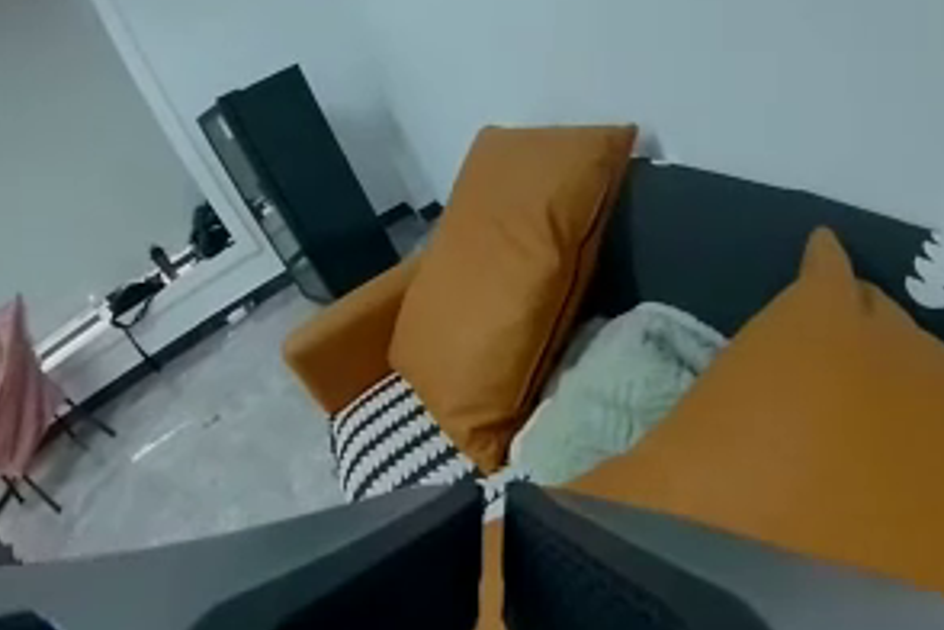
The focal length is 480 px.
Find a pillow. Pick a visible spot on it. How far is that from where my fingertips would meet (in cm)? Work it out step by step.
Where the fingertips would meet: at (471, 487), depth ≈ 10.7 cm
Pillow: at (499, 284), depth ≈ 70.3 cm
Forward = object depth − fingertip depth = 70.3 − 10.7 = 59.6 cm
Right of the fingertips ≈ 0.4 cm
Down from the fingertips ≈ -1.5 cm
Total distance = √(forward² + right² + down²) = √(59.6² + 0.4² + (-1.5)²) = 59.6 cm
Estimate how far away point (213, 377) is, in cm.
219.5
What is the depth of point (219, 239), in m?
2.57
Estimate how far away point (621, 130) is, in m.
0.66
